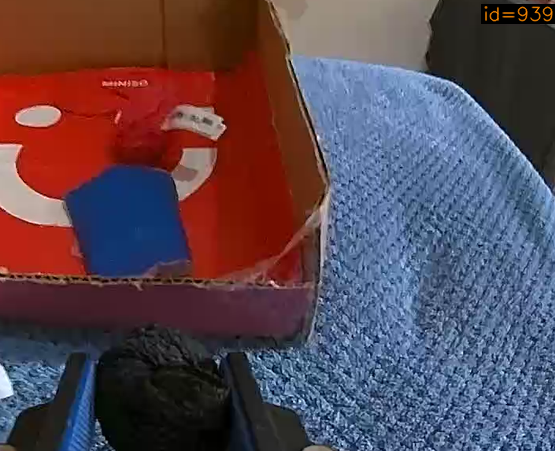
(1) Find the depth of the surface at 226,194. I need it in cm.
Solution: 24.1
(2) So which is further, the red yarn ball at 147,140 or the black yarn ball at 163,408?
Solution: red yarn ball
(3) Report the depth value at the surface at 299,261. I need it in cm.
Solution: 14.3
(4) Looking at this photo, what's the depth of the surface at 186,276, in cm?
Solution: 18.7
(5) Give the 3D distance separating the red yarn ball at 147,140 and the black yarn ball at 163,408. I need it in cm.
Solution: 16.9
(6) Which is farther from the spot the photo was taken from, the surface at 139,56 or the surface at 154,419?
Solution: surface at 139,56
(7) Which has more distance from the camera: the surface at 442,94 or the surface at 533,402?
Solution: surface at 442,94
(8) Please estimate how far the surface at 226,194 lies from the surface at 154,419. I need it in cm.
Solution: 15.6
